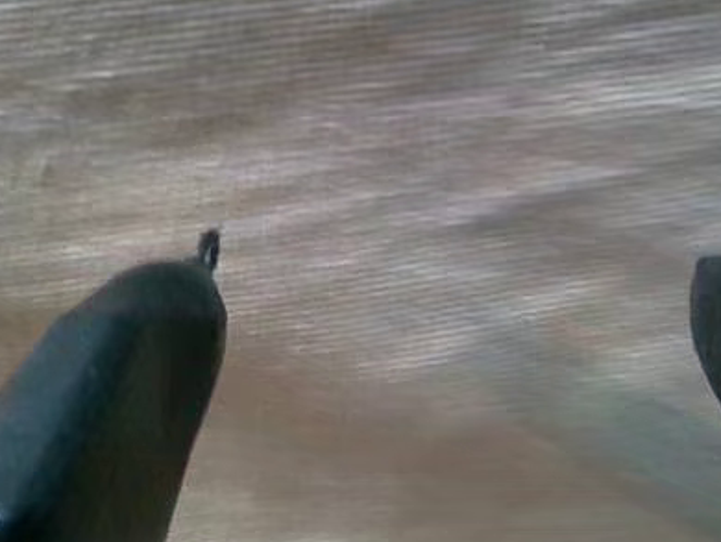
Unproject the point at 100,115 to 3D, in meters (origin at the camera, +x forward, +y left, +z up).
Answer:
(0.134, 0.046, 0.028)

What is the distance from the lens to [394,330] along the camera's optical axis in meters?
0.167

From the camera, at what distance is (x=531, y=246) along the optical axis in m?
0.153

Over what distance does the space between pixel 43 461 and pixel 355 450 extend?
0.137 m

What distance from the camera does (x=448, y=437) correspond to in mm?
191

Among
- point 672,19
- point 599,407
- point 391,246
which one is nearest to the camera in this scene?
point 672,19

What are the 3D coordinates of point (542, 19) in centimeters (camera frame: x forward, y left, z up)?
(12.1, -3.0, 4.2)

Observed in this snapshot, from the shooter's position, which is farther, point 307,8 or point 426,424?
point 426,424

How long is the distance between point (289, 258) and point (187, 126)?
34 mm

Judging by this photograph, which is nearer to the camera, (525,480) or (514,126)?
(514,126)

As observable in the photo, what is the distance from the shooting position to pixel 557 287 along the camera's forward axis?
159 millimetres

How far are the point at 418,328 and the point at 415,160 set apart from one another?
43 mm

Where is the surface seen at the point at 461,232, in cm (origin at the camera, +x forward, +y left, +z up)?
(15.1, -2.0, 0.8)

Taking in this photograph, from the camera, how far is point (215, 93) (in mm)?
131

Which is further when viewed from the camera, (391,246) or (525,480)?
(525,480)

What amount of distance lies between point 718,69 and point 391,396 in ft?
0.330

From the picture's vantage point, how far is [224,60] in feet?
0.416

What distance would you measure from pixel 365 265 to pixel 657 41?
7.0 cm

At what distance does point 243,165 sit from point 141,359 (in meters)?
0.073

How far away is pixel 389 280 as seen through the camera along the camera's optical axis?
0.519 feet

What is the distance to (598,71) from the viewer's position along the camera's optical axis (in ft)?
0.416

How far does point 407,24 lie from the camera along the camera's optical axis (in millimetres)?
122

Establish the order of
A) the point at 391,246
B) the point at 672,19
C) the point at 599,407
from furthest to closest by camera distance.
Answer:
the point at 599,407, the point at 391,246, the point at 672,19
